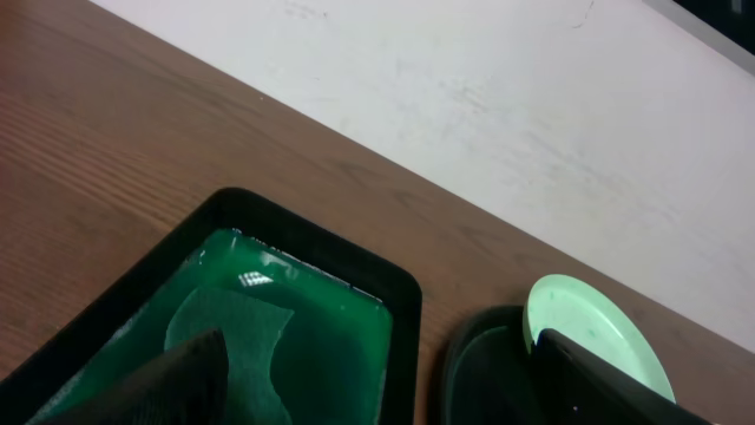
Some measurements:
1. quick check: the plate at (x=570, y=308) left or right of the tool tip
right
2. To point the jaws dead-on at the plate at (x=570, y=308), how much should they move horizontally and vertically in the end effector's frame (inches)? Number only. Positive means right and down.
[8.8, 8.8]
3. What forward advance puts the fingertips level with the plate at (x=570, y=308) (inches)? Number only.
11.1
